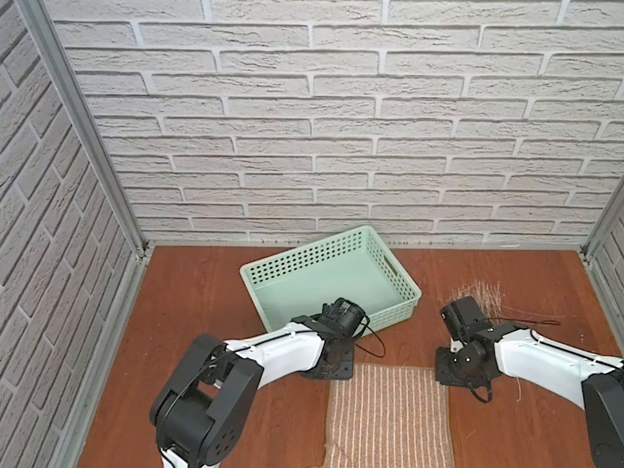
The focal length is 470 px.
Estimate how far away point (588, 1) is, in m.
0.82
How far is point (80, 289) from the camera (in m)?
1.00
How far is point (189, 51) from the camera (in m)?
0.89
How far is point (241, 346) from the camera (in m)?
0.59
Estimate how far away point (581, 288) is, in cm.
115.1
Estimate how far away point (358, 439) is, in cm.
90.4
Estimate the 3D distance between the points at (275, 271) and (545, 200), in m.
0.68
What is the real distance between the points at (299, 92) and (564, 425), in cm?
84.3
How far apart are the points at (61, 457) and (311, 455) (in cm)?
49.6
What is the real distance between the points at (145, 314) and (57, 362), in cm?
22.4
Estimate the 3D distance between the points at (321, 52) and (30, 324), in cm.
72.0
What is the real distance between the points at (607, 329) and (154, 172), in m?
1.10
